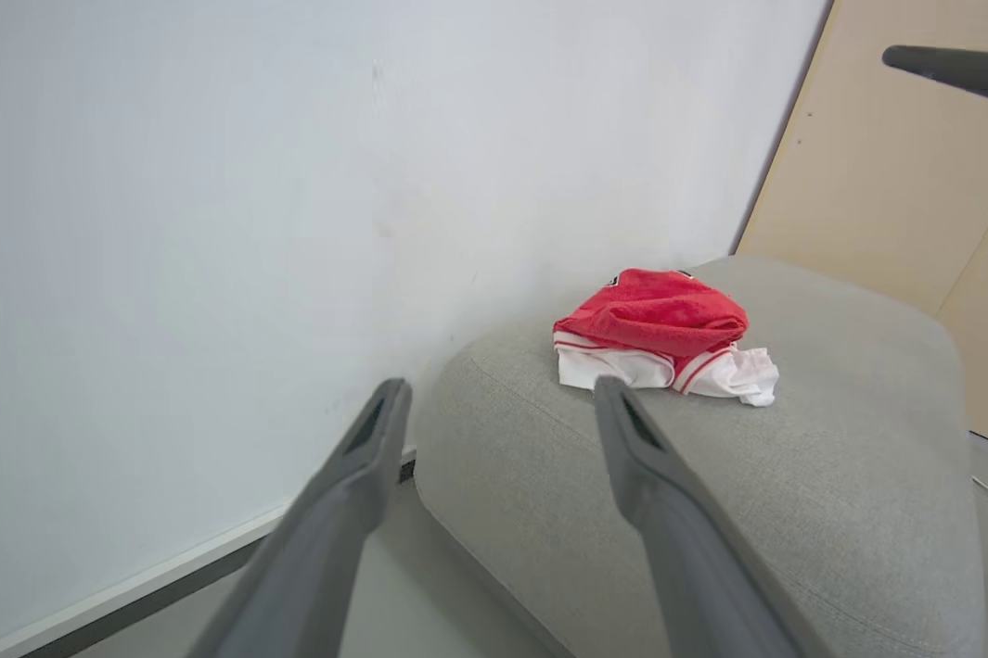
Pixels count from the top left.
- the red cloth at <658, 311> max extent (cm): 15.7
